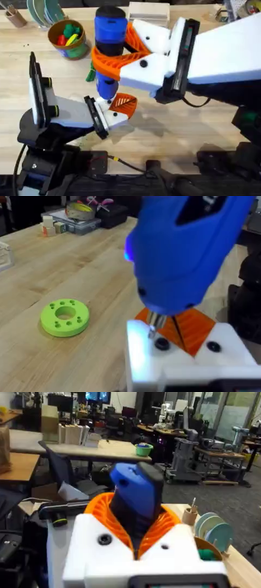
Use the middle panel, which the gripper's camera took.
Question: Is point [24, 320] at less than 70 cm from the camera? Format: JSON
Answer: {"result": true}

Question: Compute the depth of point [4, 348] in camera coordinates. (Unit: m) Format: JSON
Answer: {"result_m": 0.306}

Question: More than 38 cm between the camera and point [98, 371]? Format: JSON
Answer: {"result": false}

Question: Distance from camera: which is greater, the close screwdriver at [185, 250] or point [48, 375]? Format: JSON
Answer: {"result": "point [48, 375]"}

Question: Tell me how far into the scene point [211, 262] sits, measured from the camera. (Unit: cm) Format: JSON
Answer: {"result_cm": 8.8}

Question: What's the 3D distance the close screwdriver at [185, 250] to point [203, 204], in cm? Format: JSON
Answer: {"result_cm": 1.8}

